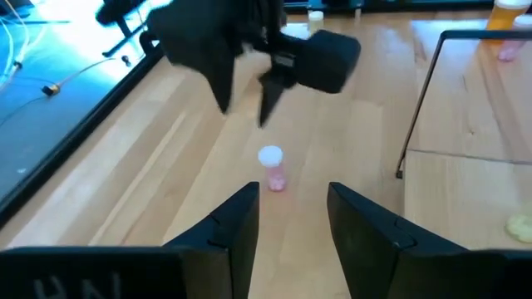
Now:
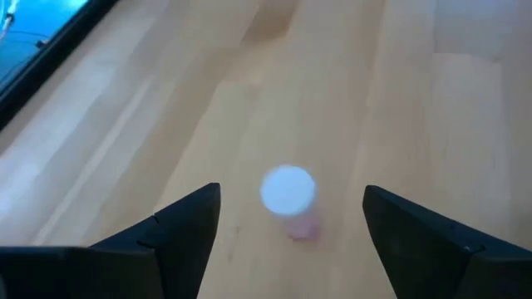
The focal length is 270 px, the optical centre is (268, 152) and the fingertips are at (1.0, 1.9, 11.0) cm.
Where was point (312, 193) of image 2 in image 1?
[282, 156]
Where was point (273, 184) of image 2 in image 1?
[263, 152]
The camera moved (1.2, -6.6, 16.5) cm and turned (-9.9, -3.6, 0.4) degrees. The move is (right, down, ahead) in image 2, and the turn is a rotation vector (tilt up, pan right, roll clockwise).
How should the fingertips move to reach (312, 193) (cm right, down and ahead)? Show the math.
Match in image 1: (282, 156)
Lens distortion: small
With the camera's turn undone = (282, 156) rotated by (9.9, 3.6, -0.4) degrees = (299, 109)
Disparity in y = 109 - 193 = -84 px
Pixels from centre = 109 - 152 = -43 px
Depth = (focal length · move down - pixels from centre · move ahead) / disparity = (270 · (-6.6) - (-43) · 16.5) / (-84) = (-1782 - (-709.5)) / (-84) = -1072.5 / (-84) = 12.8 cm
Right of the camera = (x - centre x) · depth / focal length = (312 - 268) · 12.8 / 270 = 2.1 cm
Down from the camera = (y - centre y) · depth / focal length = (193 - 152) · 12.8 / 270 = 1.9 cm
From the fingertips = (right, down, depth) - fingertips = (2.1, 1.9, 12.8) - (1.0, 1.9, 11.0) = (1.1, 0.0, 1.8) cm
Is that point where the fingertips would close? no
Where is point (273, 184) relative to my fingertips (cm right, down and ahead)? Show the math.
Match in image 1: (263, 152)
Lens distortion: small
With the camera's turn undone = (263, 152) rotated by (9.9, 3.6, -0.4) degrees = (280, 105)
Disparity in y = 105 - 184 = -79 px
Pixels from centre = 105 - 152 = -47 px
Depth = (focal length · move down - pixels from centre · move ahead) / disparity = (270 · (-6.6) - (-47) · 16.5) / (-79) = (-1782 - (-775.5)) / (-79) = -1006.5 / (-79) = 12.7 cm
Right of the camera = (x - centre x) · depth / focal length = (273 - 268) · 12.7 / 270 = 0.2 cm
Down from the camera = (y - centre y) · depth / focal length = (184 - 152) · 12.7 / 270 = 1.5 cm
From the fingertips = (right, down, depth) - fingertips = (0.2, 1.5, 12.7) - (1.0, 1.9, 11.0) = (-0.8, -0.4, 1.7) cm
Is that point where the fingertips would close? no
